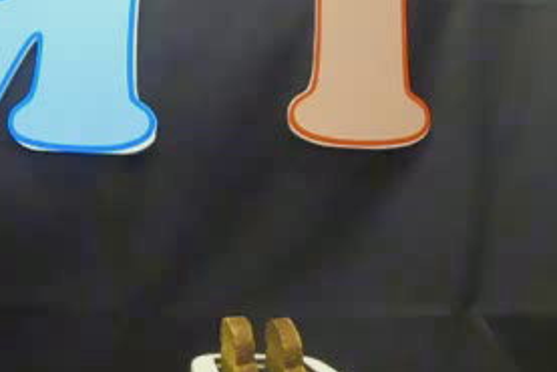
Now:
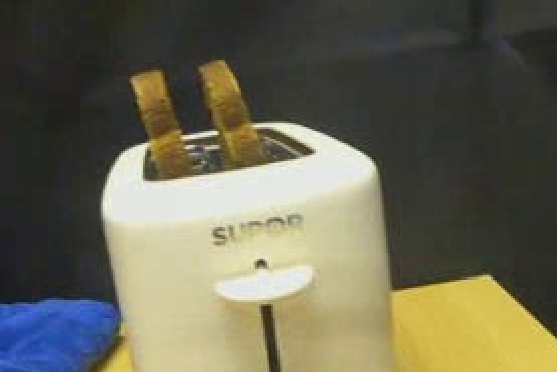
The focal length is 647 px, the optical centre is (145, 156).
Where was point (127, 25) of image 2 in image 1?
[207, 261]
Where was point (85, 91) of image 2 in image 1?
[165, 305]
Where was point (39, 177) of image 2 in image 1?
[112, 360]
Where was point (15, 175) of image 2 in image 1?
[91, 352]
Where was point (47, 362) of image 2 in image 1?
out of view
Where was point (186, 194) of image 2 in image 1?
out of view
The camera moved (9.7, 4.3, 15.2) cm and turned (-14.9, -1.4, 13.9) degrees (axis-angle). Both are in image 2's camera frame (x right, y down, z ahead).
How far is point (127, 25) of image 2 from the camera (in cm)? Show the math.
In image 1: (207, 261)
Lens distortion: too large to triangulate
Depth by eye ≈ 47.1 cm
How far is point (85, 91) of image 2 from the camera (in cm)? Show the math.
In image 1: (165, 305)
Lens distortion: too large to triangulate
Depth by eye ≈ 48.0 cm
